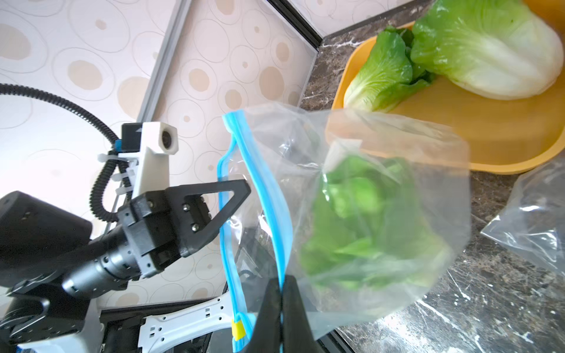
Approach-axis distance from fingertips to the shallow orange plastic tray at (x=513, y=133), please. Measure in m.
Estimated 0.223 meters.
Would you say the shallow orange plastic tray is left or right of the gripper?
The shallow orange plastic tray? right.
Tell me whether the hand should shift up or down, as the wrist camera sees it, to point at the shallow orange plastic tray.
Move up in the image.
